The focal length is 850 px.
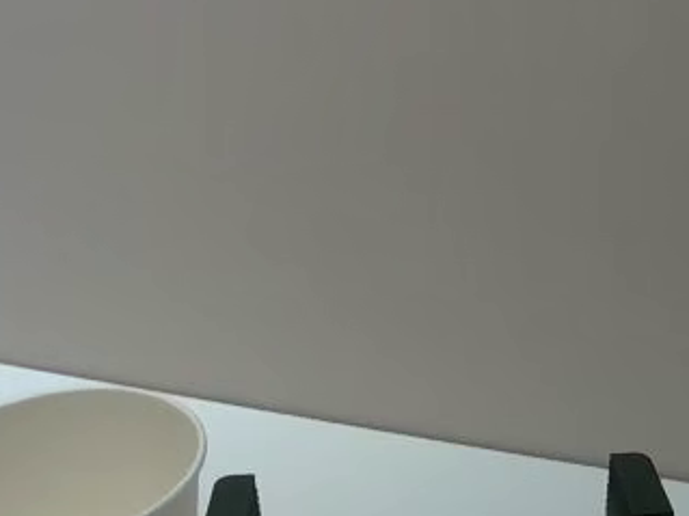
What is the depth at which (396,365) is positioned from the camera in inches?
18.53

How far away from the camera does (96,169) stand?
486 mm

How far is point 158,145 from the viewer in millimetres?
467

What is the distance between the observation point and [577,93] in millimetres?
382

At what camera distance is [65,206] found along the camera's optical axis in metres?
0.503

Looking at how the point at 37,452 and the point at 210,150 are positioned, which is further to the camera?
the point at 210,150

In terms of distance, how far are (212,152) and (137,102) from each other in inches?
1.91

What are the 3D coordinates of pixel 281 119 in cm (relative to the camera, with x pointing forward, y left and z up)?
(43.7, 3.1, 7.1)

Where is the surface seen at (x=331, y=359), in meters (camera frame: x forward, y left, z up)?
(0.483, 0.007, -0.057)

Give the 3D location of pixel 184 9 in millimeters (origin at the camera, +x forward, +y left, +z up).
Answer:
(432, 80, 125)

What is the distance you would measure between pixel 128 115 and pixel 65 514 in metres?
0.236

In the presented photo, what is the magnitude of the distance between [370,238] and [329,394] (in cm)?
10.2

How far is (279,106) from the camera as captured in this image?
0.435 m

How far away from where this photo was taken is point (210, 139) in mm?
455

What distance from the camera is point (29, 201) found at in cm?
51.0

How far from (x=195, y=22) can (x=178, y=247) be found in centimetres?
12.6

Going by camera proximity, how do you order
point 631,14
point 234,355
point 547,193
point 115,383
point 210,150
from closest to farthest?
point 631,14 → point 547,193 → point 210,150 → point 234,355 → point 115,383

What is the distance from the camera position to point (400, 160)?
1.392 feet

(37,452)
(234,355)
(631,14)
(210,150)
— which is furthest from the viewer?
(234,355)

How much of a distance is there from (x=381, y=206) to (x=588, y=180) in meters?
0.106

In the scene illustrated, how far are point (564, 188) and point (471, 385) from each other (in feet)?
0.404

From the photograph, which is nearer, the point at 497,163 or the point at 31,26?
the point at 497,163

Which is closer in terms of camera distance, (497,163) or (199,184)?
(497,163)
